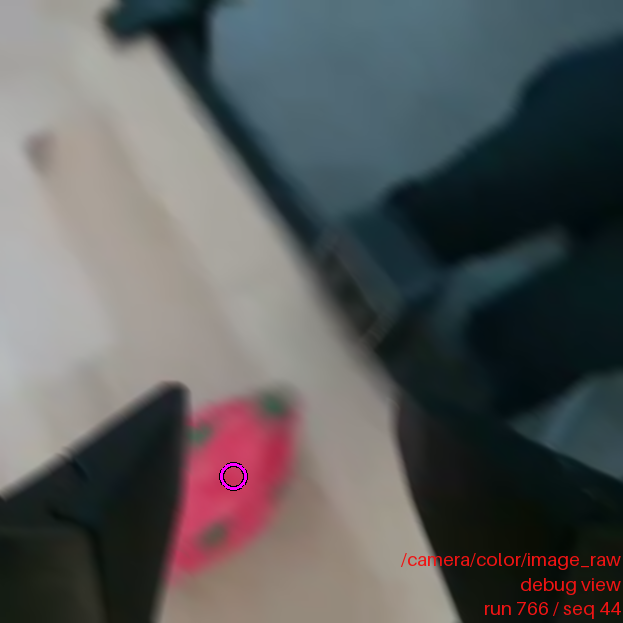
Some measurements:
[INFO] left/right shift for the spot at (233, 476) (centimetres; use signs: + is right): -1.4
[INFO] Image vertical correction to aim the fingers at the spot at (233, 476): down
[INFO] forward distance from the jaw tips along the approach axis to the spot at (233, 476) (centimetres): 6.2
